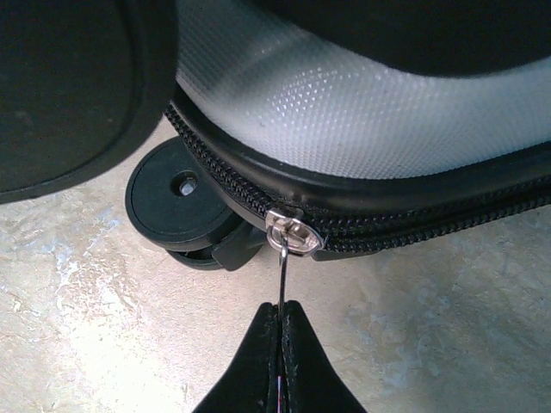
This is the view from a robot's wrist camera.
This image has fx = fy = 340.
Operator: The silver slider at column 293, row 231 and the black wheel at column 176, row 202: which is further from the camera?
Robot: The black wheel lies farther out.
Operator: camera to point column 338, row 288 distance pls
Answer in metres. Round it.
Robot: 0.17 metres.
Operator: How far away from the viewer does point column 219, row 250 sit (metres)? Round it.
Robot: The depth is 0.15 metres.
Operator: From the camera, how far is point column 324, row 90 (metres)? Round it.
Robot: It's 0.07 metres away.
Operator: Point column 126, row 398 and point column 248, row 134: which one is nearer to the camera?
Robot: Point column 248, row 134 is in front.
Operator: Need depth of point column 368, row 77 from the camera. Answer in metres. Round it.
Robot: The depth is 0.06 metres.
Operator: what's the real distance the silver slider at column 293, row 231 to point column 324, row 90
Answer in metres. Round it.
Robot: 0.04 metres or so.
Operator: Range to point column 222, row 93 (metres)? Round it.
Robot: 0.07 metres, roughly.
